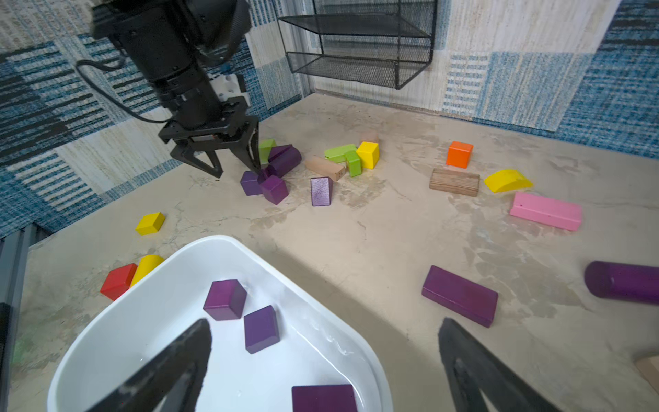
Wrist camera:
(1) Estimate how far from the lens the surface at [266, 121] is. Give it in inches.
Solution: Somewhere near 24.4 in.
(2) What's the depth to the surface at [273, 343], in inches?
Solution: The surface at [273, 343] sits about 8.9 in away.
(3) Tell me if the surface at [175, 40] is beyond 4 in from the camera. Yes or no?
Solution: yes
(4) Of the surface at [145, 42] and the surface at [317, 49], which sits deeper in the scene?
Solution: My answer is the surface at [317, 49].
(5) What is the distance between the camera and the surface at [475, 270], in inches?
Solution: Maybe 9.7 in.
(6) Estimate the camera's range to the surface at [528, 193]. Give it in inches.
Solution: I'd say 12.0 in.
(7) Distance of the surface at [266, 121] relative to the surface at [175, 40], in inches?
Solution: It's about 15.8 in.
